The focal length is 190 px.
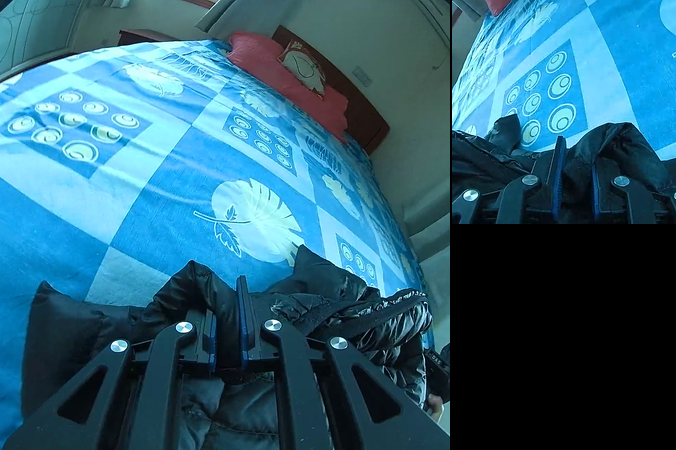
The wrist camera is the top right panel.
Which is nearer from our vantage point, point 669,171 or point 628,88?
point 669,171

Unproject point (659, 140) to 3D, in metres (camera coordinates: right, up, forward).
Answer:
(0.062, -0.019, 0.115)

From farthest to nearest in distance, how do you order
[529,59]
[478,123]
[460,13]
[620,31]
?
1. [460,13]
2. [478,123]
3. [529,59]
4. [620,31]

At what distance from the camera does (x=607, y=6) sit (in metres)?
0.22

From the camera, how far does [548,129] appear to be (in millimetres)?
202

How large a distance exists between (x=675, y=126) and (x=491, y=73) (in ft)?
1.44

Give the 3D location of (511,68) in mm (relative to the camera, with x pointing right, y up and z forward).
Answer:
(-102, 82, 360)

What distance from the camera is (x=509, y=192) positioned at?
2.89 inches

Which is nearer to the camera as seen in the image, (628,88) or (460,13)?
(628,88)

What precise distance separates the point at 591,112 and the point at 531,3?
50.5 centimetres

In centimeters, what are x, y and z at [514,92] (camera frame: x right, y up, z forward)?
(-8.0, 3.1, 30.3)

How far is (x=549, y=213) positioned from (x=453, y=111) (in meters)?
0.71

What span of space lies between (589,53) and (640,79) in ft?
0.26

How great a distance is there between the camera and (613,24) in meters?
0.20

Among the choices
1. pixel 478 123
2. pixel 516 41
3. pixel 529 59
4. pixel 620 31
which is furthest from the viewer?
pixel 516 41

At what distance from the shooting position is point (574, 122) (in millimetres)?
179

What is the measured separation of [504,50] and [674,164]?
1.550ft

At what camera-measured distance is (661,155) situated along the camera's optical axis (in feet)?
0.36

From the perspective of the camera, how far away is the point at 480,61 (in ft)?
2.22

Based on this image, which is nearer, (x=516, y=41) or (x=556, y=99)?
(x=556, y=99)

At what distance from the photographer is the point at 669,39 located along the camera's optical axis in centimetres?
13.6

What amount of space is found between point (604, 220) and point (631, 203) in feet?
0.04

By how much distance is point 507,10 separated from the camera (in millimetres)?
838
